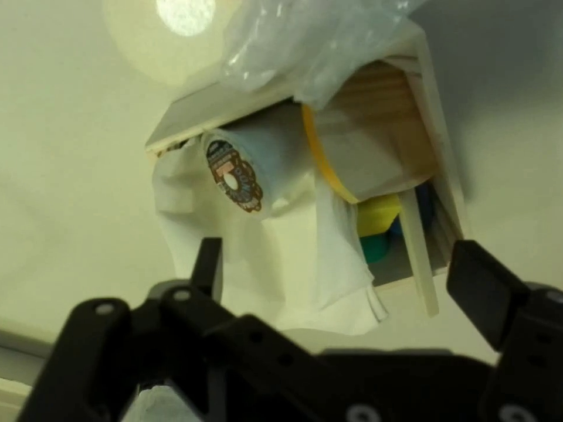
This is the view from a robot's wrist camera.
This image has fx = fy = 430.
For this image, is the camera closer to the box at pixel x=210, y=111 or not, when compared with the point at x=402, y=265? Yes
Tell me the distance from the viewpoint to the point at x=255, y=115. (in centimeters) 20.7 centimeters
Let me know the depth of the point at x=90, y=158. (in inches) 10.8 inches
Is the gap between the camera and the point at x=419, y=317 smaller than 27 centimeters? No
